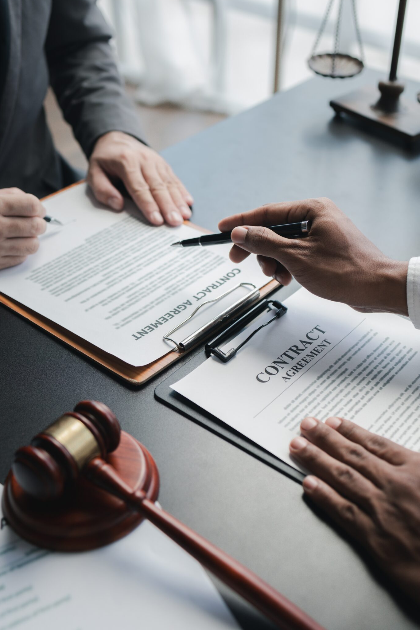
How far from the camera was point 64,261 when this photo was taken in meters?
0.93

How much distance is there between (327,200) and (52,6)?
0.88 metres

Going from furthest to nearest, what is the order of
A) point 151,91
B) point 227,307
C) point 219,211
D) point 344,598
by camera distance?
point 151,91, point 219,211, point 227,307, point 344,598

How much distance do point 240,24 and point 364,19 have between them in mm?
809

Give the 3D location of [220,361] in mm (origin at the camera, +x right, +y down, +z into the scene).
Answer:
(13, 57, 751)

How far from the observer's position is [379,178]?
112cm

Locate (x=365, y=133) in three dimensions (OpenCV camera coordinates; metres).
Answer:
(0.33, -0.39, 1.25)

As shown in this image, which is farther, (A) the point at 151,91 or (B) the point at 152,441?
(A) the point at 151,91

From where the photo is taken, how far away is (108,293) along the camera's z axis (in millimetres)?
864

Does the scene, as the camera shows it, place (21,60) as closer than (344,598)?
No

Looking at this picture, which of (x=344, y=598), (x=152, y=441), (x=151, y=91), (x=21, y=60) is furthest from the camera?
(x=151, y=91)

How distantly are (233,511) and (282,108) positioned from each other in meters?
1.01

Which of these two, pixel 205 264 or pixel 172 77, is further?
pixel 172 77

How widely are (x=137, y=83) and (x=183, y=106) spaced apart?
445 mm

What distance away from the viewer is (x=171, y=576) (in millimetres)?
547

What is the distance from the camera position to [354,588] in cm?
53

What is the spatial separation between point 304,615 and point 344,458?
17cm

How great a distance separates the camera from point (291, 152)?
1.19 metres

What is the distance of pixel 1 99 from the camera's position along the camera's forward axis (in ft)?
3.99

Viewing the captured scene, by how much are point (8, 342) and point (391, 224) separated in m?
0.63

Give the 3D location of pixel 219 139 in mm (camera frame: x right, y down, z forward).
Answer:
(19, -366, 1238)

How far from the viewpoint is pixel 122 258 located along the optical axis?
936 mm

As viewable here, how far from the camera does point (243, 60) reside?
3301mm
